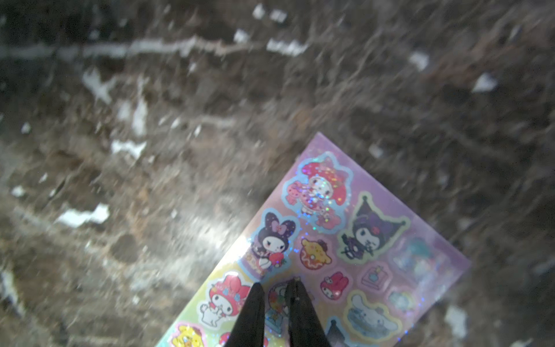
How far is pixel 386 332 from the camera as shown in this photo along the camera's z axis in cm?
9.5

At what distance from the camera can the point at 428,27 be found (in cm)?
8.6

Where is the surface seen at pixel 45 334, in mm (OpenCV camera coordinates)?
(-136, 87, 115)

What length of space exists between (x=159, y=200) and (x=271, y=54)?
8.9cm

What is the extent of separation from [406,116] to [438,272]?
0.070m

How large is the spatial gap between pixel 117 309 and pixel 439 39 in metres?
0.206

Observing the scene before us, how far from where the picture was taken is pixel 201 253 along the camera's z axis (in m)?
0.102

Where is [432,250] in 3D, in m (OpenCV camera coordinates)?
(0.074, 0.032, 0.091)

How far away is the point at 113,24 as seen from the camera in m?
0.099

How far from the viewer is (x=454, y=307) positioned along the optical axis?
0.092 metres

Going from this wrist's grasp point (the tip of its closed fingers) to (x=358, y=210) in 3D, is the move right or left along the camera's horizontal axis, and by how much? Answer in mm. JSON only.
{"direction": "right", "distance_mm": 39}

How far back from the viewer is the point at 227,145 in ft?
0.319

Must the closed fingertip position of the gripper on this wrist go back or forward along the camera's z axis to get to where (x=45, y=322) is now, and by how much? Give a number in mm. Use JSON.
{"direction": "forward", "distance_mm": 19}

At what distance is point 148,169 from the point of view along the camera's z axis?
0.334 ft

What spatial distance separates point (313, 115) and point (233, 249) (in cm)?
7.3

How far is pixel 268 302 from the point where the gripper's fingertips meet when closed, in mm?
9

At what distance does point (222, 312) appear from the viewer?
10.2cm

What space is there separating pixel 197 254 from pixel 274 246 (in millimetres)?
41

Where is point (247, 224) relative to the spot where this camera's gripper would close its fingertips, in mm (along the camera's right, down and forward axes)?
(-14, -29, 3)

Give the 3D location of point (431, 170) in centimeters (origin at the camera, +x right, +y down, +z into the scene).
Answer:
(7.3, -0.3, 9.0)

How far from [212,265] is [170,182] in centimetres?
4.6

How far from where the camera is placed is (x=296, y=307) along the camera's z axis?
0.241 feet
